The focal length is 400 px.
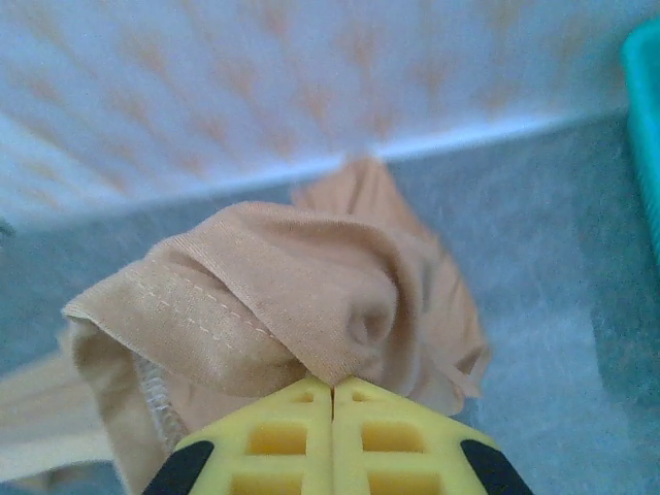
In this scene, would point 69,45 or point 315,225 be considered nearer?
point 315,225

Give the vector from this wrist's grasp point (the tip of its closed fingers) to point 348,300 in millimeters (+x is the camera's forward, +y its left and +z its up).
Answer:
(6, -3, 21)

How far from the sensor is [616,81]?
0.46 metres

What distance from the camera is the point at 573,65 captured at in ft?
1.47

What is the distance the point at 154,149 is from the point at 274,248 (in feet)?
1.72

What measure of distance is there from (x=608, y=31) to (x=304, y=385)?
19.61 inches

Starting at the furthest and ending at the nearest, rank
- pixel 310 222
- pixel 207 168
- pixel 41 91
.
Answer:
pixel 207 168 > pixel 41 91 > pixel 310 222

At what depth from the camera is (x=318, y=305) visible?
0.10m

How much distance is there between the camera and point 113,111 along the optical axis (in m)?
0.49

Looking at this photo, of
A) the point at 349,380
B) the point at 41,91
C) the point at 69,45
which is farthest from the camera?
the point at 41,91

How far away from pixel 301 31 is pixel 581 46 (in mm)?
296

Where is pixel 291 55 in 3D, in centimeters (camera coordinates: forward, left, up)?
(42.3, 4.5, 19.9)

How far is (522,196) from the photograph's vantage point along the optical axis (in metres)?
0.47

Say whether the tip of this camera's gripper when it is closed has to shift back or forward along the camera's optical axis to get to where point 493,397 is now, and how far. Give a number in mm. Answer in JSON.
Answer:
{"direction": "forward", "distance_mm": 307}

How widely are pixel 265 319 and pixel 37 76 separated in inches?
19.80

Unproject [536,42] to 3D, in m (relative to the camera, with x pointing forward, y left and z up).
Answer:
(0.418, -0.212, 0.211)

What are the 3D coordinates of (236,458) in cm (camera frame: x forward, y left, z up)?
(5.9, 1.4, -3.2)

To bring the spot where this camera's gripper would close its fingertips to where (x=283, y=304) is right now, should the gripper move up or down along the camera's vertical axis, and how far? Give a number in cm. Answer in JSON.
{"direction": "up", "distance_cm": 2.1}

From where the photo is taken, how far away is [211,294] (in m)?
0.10

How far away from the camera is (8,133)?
52.0 centimetres

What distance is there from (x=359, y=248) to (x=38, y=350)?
65.0 cm

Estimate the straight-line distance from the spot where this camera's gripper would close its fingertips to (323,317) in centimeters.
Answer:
1.8

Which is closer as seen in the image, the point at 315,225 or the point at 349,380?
the point at 349,380

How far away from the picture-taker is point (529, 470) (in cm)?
37.1

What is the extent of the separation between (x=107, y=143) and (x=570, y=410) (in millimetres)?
632

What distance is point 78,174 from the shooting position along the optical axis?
606 mm
